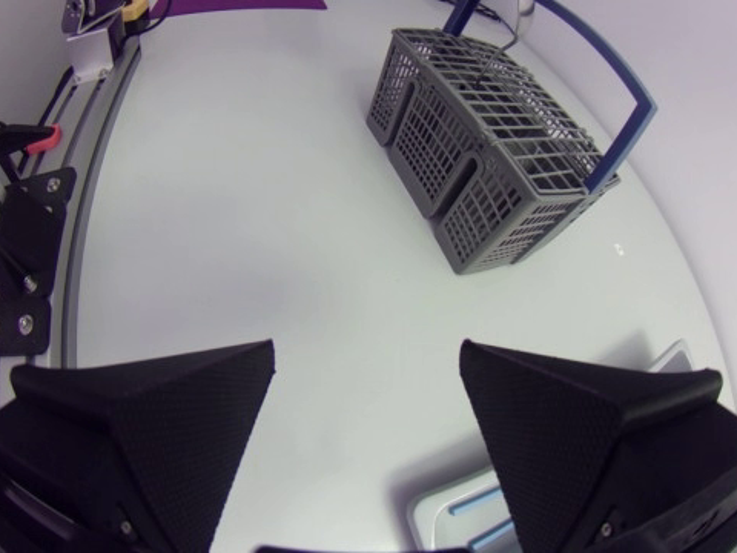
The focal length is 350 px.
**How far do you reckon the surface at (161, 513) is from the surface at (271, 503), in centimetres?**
Roughly 17.7 centimetres.

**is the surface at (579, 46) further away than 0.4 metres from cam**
Yes.

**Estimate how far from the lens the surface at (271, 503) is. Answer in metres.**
About 0.187 metres.

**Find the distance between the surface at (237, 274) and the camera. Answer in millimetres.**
Its depth is about 254 millimetres.

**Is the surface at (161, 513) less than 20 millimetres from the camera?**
No.

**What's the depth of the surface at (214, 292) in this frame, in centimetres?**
Roughly 24.3 centimetres.

